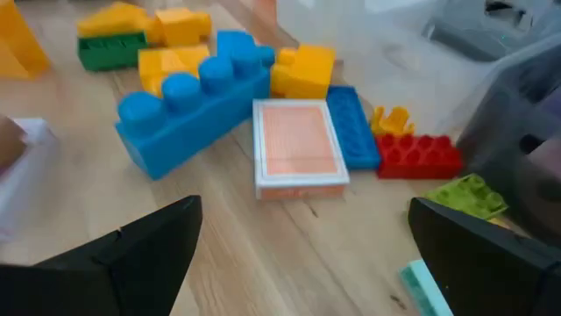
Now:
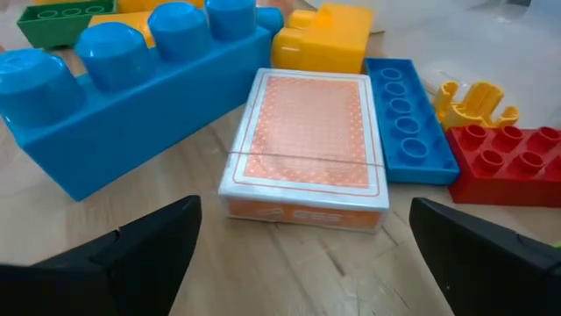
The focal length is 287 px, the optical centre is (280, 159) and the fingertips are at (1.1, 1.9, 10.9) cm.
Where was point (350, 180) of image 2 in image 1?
[326, 169]
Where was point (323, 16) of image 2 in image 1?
[302, 55]
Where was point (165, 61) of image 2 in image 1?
[208, 94]
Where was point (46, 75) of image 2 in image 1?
[153, 109]
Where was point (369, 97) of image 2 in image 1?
[330, 116]
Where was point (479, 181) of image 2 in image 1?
[390, 166]
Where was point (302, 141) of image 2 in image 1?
[294, 148]
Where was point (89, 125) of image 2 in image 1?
[169, 136]
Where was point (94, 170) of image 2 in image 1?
[166, 162]
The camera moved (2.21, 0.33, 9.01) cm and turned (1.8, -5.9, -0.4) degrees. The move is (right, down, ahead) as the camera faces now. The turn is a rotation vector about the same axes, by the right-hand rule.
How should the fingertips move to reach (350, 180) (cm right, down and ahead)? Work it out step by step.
Match in image 1: (326, 169)
Lens distortion: small
With the camera's turn undone = (326, 169) rotated by (-1.8, 5.9, 0.4) degrees = (357, 179)
Parallax in x = 357 - 350 = 7 px, too small to triangulate
Depth by eye: about 11.4 cm
Right of the camera = (x - centre x) * depth / focal length = (350 - 280) * 11.4 / 287 = 2.8 cm
Down from the camera = (y - centre y) * depth / focal length = (180 - 159) * 11.4 / 287 = 0.8 cm
Offset = (right, down, depth) - fingertips = (2.8, 0.8, 11.4) - (1.1, 1.9, 10.9) = (1.7, -1.1, 0.5) cm
If I closed now, would that point be between the fingertips? maybe
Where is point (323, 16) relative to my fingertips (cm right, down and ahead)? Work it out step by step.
Match in image 1: (302, 55)
Lens distortion: small
With the camera's turn undone = (302, 55) rotated by (-1.8, 5.9, 0.4) degrees = (332, 64)
Parallax in y = 64 - 16 = 48 px
Pixels from centre = 64 - 159 = -95 px
Depth = (focal length * move down - pixels from centre * move ahead) / parallax = (287 * 0.33 - (-95) * 9.01) / 48 = (94.71 - (-855.95)) / 48 = 950.66 / 48 = 19.8 cm
Right of the camera = (x - centre x) * depth / focal length = (323 - 280) * 19.8 / 287 = 3.0 cm
Down from the camera = (y - centre y) * depth / focal length = (16 - 159) * 19.8 / 287 = -9.9 cm
Offset = (right, down, depth) - fingertips = (3.0, -9.9, 19.8) - (1.1, 1.9, 10.9) = (1.9, -11.8, 8.9) cm
If I closed now, would that point be between the fingertips? no
